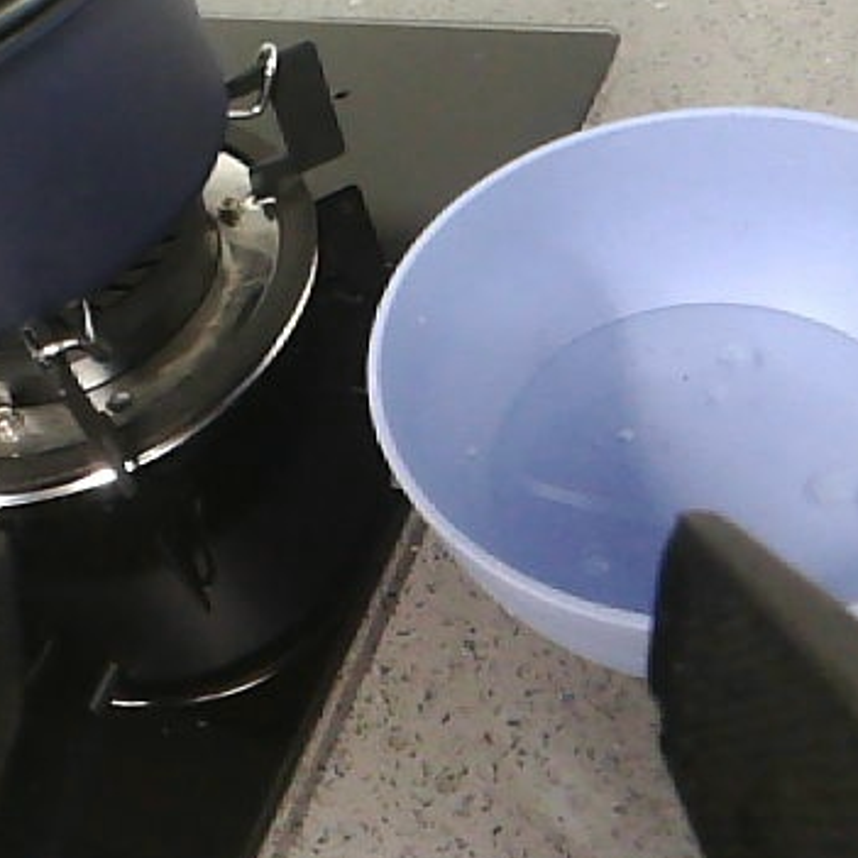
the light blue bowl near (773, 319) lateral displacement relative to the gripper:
right by 11.7cm
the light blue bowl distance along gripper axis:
19.8cm
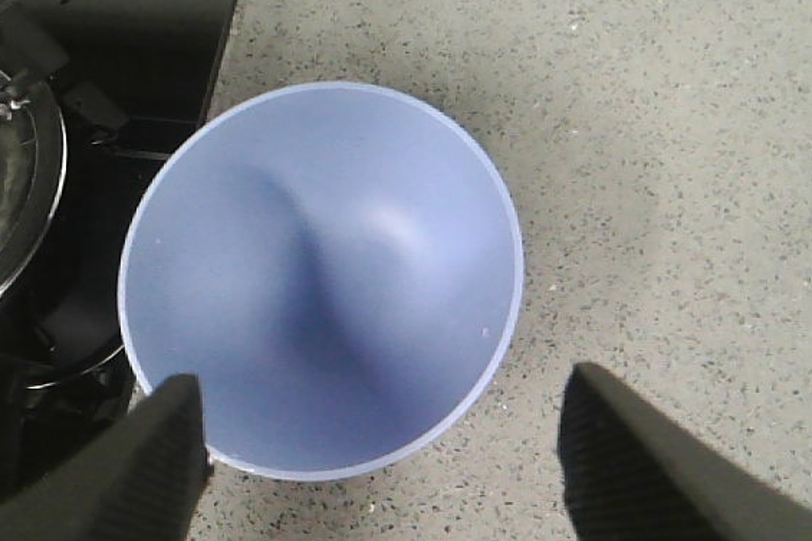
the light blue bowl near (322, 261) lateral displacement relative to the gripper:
left by 2.8cm
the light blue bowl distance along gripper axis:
19.8cm
